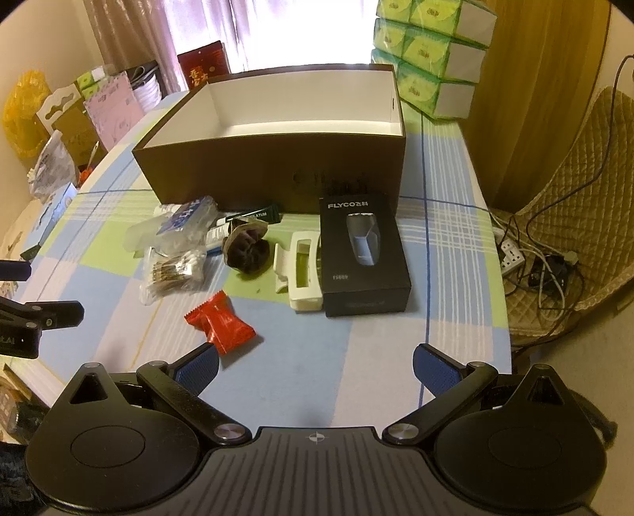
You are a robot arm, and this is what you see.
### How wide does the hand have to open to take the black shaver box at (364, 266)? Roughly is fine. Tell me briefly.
Somewhere near 0.08 meters.

